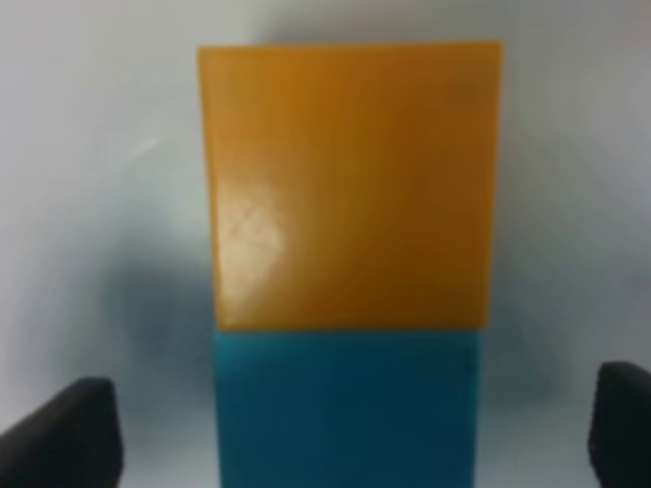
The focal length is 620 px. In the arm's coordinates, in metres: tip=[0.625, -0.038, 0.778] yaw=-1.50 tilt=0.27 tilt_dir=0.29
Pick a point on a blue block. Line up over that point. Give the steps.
Blue block: at (346, 408)
Spot straight below the gripper: (340, 398)
Offset right in the picture ≈ 0.001 m
Offset up in the picture ≈ 0.005 m
Picture right, in the arm's axes = (cos(yaw), sin(yaw)) = (cos(-1.50), sin(-1.50)) = (0.071, -0.997)
Picture up, in the arm's axes = (-sin(yaw), cos(yaw)) = (0.997, 0.071)
Move = offset right · picture right + offset up · picture up = 0.001 · (0.071, -0.997) + 0.005 · (0.997, 0.071) = (0.005, -0.001) m
Goal = tip + move = (0.625, -0.038) + (0.005, -0.001) = (0.630, -0.039) m
Distance to move = √(0.005² + (-0.001)²) = 0.005 m
Already lined up (within 0.02 m)? 0.005 < 0.02, so yes
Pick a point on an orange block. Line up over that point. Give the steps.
Orange block: at (351, 183)
Spot straight below the gripper: (340, 398)
Offset right in the picture ≈ 0.002 m
Offset up in the picture ≈ 0.043 m
Picture right, in the arm's axes = (cos(yaw), sin(yaw)) = (cos(-1.50), sin(-1.50)) = (0.071, -0.997)
Picture up, in the arm's axes = (-sin(yaw), cos(yaw)) = (0.997, 0.071)
Move = offset right · picture right + offset up · picture up = 0.002 · (0.071, -0.997) + 0.043 · (0.997, 0.071) = (0.043, 0.001) m
Goal = tip + move = (0.625, -0.038) + (0.043, 0.001) = (0.668, -0.037) m
Distance to move = √(0.043² + 0.001²) = 0.043 m
Already lined up (within 0.02 m)? 0.043 ≥ 0.02, so no
